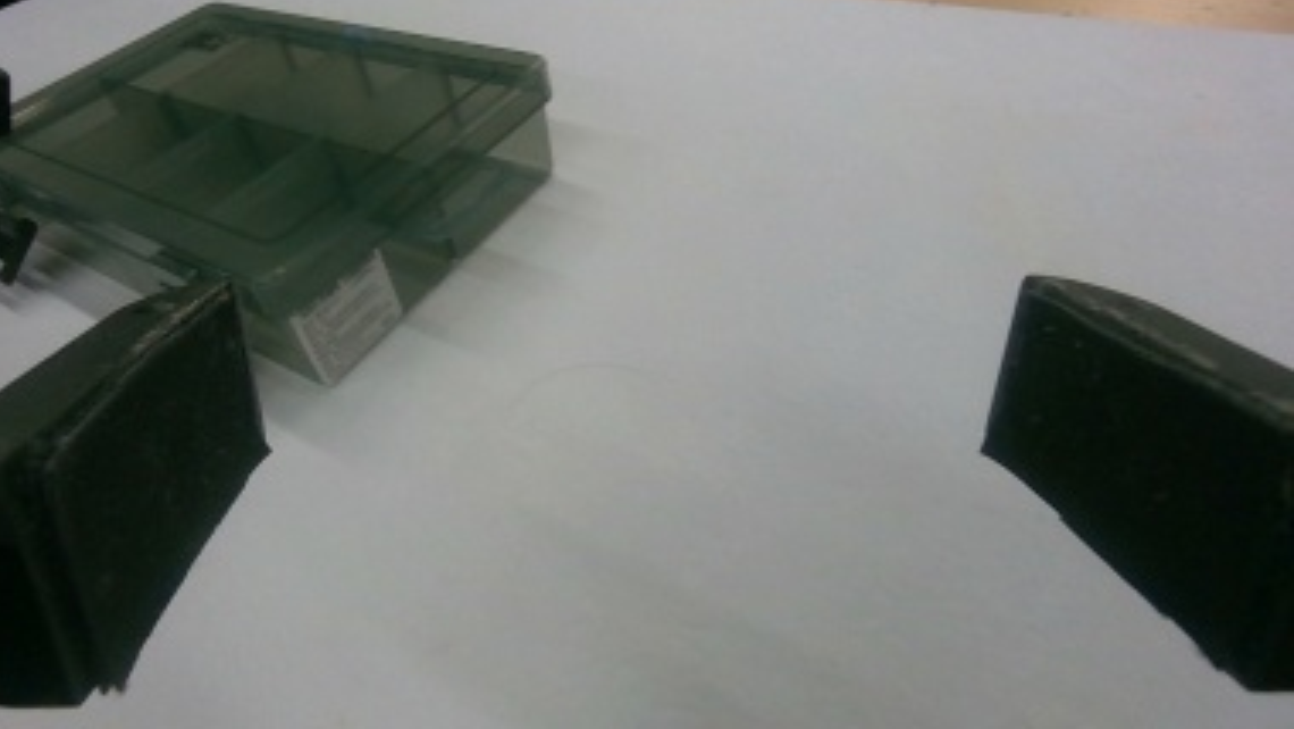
Give your best guess for how wide the white label is. Answer in cm. Answer in JSON.
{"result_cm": 3.4}
Roughly how far is the white label located at 352,315 from the box located at 284,175 in the actual scene, in cm? Answer in JSON.
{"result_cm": 5.7}
depth from camera for the white label
Answer in cm. Answer in JSON.
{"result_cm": 22.3}
